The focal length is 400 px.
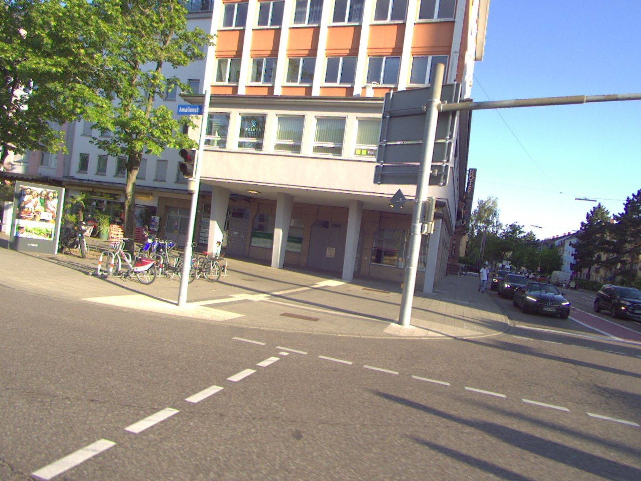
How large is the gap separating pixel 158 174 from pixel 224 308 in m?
24.5

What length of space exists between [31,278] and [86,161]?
29.8m

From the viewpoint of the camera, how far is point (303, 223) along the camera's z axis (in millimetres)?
26873

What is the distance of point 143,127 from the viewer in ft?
44.6

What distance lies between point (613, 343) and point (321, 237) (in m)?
16.9

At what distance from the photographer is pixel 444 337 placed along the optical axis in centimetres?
901

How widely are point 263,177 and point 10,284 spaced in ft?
40.6

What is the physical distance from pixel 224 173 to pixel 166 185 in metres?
11.9

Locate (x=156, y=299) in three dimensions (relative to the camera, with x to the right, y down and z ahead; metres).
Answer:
(-3.66, 1.28, 8.94)

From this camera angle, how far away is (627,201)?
58294 millimetres

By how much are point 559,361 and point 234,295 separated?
8.17m

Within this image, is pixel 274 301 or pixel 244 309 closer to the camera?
pixel 244 309

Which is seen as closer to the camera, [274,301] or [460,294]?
[274,301]

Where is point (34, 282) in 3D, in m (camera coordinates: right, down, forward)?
(-6.25, 0.89, 8.82)

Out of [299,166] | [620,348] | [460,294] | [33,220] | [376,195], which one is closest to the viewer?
[620,348]

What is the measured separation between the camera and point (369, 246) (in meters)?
24.4

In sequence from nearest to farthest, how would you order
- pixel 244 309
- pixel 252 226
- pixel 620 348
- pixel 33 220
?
pixel 244 309, pixel 620 348, pixel 33 220, pixel 252 226

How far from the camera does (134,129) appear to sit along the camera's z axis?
46.3 ft

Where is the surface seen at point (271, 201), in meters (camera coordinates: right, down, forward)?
(-3.31, -2.55, 26.85)

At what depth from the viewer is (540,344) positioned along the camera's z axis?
975 cm

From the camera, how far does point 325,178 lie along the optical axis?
1846 cm

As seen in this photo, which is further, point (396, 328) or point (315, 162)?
point (315, 162)

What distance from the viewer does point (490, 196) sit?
73221mm
